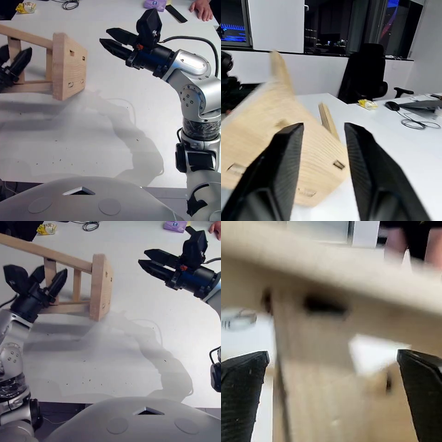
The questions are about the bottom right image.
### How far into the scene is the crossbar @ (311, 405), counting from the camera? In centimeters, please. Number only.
8.3

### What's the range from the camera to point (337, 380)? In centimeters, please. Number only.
9.2

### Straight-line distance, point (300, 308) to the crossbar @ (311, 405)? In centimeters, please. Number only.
4.2

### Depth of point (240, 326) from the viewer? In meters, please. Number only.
0.642

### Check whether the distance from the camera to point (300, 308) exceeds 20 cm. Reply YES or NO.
NO.

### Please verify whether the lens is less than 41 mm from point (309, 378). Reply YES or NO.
NO.

